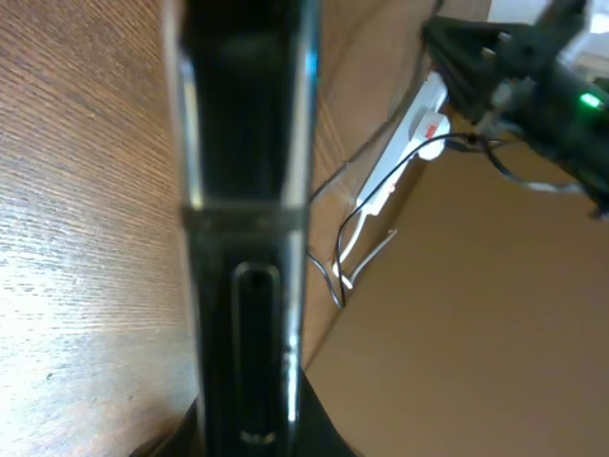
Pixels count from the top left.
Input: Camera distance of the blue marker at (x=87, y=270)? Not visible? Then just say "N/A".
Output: N/A
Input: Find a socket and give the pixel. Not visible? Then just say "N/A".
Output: (x=407, y=141)
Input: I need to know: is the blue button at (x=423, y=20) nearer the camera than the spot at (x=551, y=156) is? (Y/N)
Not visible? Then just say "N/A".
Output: N/A
